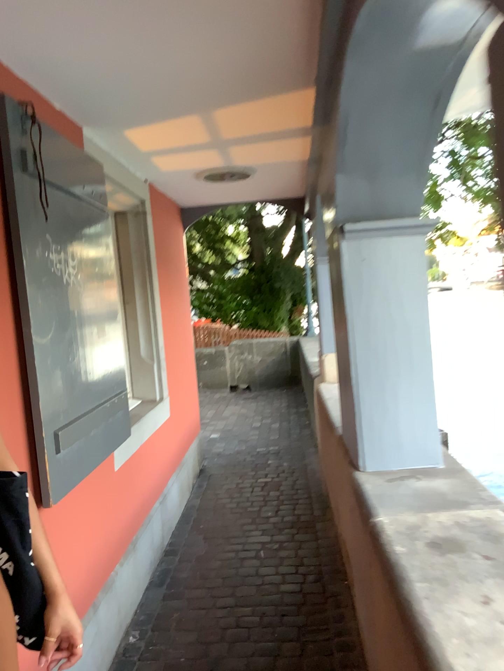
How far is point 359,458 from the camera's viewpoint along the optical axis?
86.4 inches

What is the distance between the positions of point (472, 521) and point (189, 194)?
10.8 ft

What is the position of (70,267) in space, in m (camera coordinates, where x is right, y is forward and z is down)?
(-0.64, 1.98, -0.22)

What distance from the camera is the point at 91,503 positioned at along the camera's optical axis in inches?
84.3

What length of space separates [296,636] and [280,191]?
10.1ft

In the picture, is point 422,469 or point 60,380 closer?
point 60,380

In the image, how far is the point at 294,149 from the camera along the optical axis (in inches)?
120

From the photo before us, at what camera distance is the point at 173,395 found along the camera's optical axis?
3.86m

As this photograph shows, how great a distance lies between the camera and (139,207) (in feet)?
11.1

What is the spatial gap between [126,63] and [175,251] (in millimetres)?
2360

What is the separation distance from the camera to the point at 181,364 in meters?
4.20

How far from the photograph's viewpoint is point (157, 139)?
271 centimetres

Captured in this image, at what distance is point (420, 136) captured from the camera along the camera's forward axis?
1.75 m

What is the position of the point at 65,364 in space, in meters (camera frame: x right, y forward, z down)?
(-0.62, 1.86, 0.12)

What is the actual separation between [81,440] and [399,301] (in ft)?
4.05

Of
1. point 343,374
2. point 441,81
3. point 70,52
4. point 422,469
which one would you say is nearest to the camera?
point 441,81

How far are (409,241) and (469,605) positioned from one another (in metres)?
1.24

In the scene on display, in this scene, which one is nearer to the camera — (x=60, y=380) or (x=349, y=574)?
(x=60, y=380)

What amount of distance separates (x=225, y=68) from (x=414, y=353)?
48.0 inches

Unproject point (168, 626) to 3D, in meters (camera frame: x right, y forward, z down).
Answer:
(-0.36, 2.39, 1.28)

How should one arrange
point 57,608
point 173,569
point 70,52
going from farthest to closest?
point 173,569 > point 70,52 > point 57,608

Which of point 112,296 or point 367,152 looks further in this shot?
point 112,296

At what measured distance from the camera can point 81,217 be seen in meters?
2.11
